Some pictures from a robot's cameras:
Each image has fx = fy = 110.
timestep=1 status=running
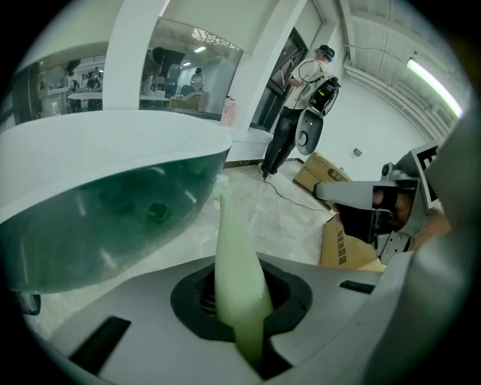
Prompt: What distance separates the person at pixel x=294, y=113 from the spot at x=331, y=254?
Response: 131 centimeters

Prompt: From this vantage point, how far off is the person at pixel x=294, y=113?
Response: 93 centimeters

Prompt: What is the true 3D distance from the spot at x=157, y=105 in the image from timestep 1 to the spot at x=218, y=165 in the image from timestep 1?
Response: 97 centimeters

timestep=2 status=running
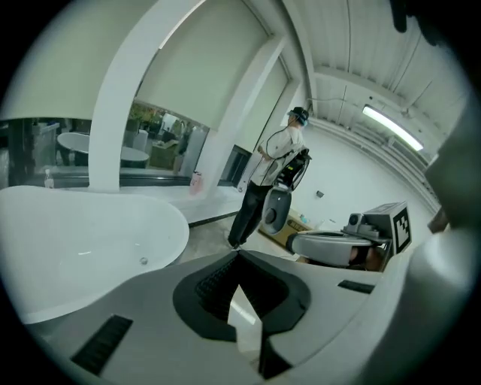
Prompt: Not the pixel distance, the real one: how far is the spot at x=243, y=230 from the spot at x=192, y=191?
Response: 70 centimeters

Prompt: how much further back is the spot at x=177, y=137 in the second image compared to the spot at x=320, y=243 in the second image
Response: 91 centimeters

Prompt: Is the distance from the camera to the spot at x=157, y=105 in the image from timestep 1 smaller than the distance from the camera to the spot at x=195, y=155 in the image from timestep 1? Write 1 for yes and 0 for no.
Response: 0

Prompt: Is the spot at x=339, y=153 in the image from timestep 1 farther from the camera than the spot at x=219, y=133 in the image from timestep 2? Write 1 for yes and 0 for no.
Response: 1

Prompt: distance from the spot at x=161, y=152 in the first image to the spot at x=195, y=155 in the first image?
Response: 51 centimeters

